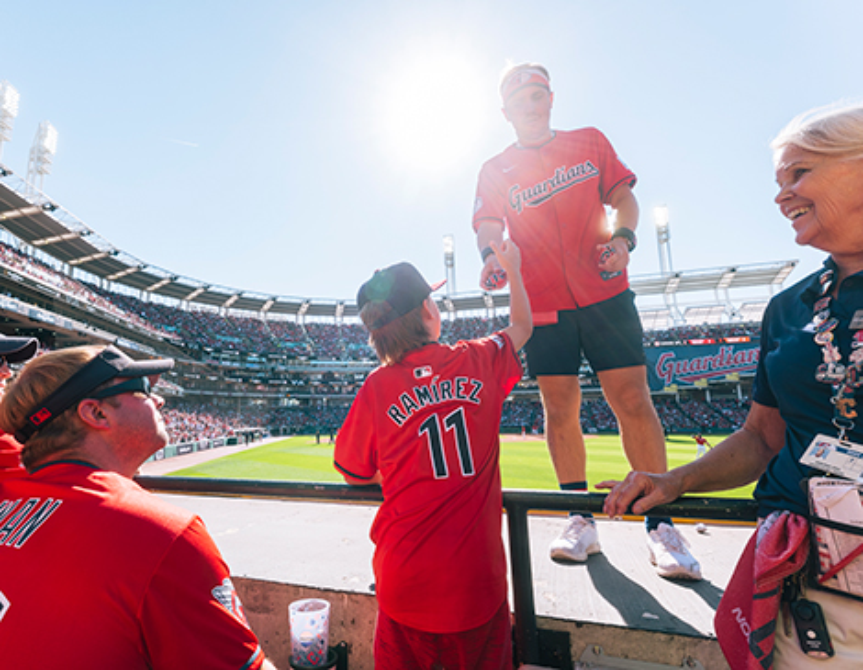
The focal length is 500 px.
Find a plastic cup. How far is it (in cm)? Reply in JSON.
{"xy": [309, 632], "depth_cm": 107.5}
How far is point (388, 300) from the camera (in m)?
1.119
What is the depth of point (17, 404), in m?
0.832
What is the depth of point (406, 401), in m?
0.996
